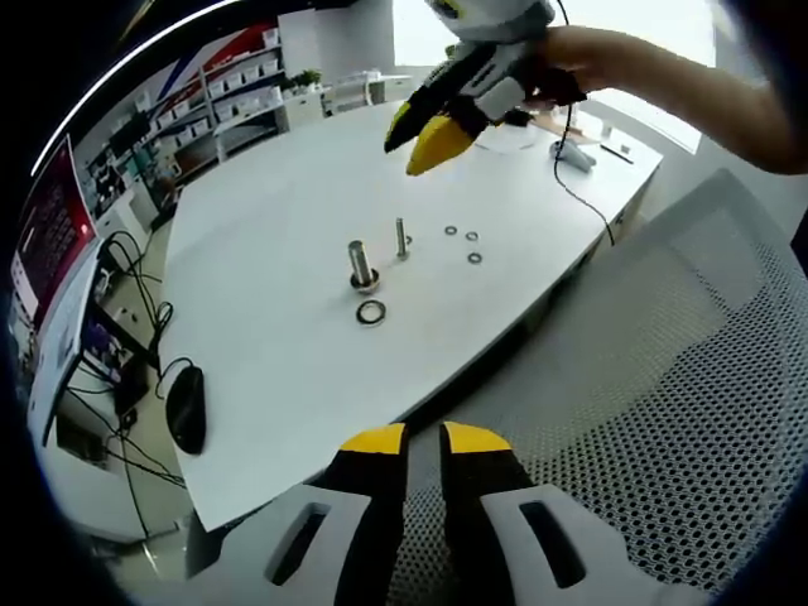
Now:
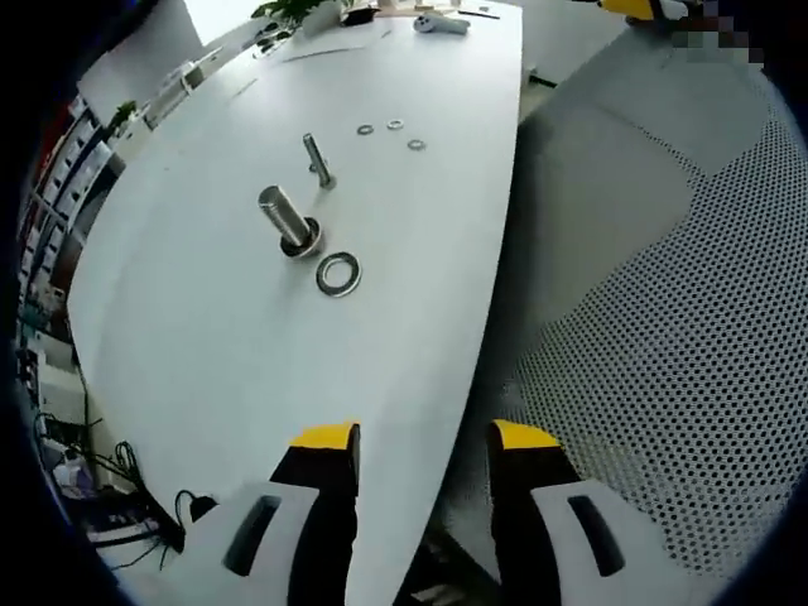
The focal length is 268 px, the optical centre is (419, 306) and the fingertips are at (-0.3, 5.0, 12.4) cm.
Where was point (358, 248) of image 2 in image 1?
[392, 306]
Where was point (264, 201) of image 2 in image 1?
[351, 247]
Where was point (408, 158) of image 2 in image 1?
[464, 265]
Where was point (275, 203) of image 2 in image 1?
[357, 252]
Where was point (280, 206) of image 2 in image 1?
[359, 255]
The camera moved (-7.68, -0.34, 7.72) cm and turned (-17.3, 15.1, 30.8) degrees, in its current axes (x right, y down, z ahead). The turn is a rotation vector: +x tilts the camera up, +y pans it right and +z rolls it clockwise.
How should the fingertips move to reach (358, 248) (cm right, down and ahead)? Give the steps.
In image 1: (392, 306)
Lens distortion: small
With the camera's turn undone = (392, 306) rotated by (17.3, -15.1, -30.8) degrees = (299, 259)
Parallax in x = 299 − 358 = -59 px
Pixels from centre = 299 − 419 = -120 px
Depth = (focal length × move right − pixels from centre × move ahead) / parallax = (268 × (-7.68) − (-120) × 7.72) / (-59) = (-2058.24 − (-926.4)) / (-59) = -1131.84 / (-59) = 19.2 cm
Right of the camera ≈ -4.6 cm
Down from the camera ≈ -4.3 cm
Offset = (right, down, depth) − fingertips = (-4.6, -4.3, 19.2) − (-0.3, 5.0, 12.4) = (-4.3, -9.3, 6.8) cm
Is that point where the fingertips would close? no
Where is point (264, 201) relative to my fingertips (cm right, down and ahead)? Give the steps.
In image 1: (351, 247)
Lens distortion: too large to triangulate
Depth by eye ≈ 13.8 cm
Right of the camera ≈ -9.7 cm
Down from the camera ≈ -6.6 cm
Offset = (right, down, depth) − fingertips = (-9.7, -6.6, 13.8) − (-0.3, 5.0, 12.4) = (-9.4, -11.6, 1.4) cm
Is that point where the fingertips would close? no
